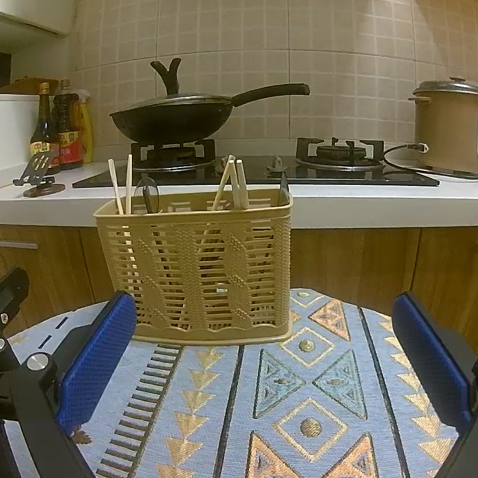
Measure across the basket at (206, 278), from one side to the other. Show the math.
Real size ≈ 16.0 cm
Opposite edges: (192, 192), (200, 344)
Apparent size = √((200 - 192)² + (344 - 192)²) = 152 px
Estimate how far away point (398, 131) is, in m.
1.006
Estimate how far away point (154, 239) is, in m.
0.269
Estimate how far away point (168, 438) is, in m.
0.190
